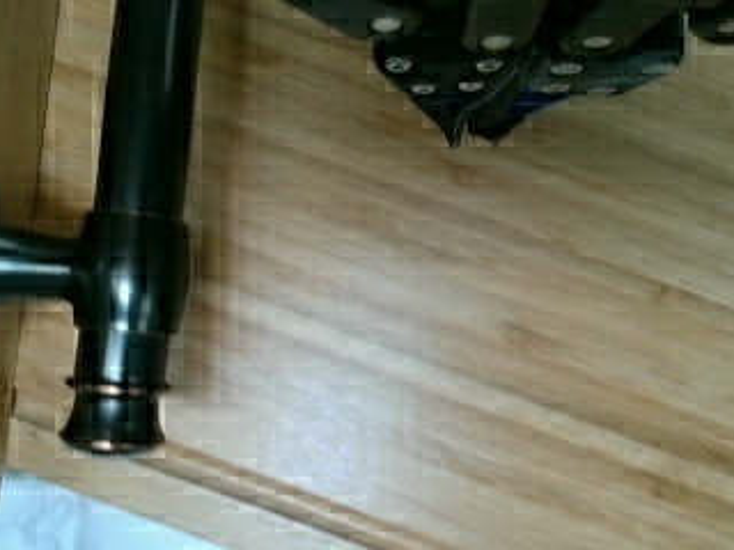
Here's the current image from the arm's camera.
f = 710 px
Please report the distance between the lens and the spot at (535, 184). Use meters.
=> The depth is 0.242 meters.
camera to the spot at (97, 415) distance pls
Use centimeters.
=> 16.5 centimeters.
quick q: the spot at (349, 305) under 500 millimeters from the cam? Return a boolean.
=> True
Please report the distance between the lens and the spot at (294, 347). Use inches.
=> That's 9.3 inches.
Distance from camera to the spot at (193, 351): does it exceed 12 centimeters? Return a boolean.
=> True
